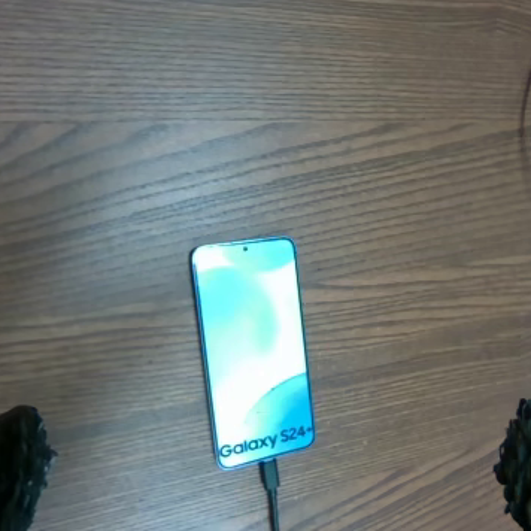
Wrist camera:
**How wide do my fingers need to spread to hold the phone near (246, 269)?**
I'd put it at 7.4 cm.

